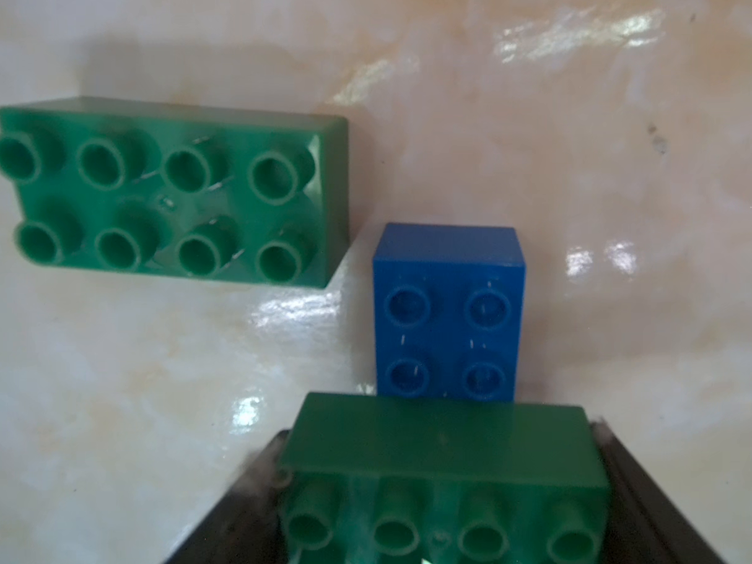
Query: camera to the green brick @ x=443, y=506 distance pls
[cm] Answer in a sentence.
Result: The green brick @ x=443, y=506 has a depth from the camera of 7.9 cm.
Query: how wide is the dark blue square brick @ x=450, y=314, more than 1 cm?
Result: Yes.
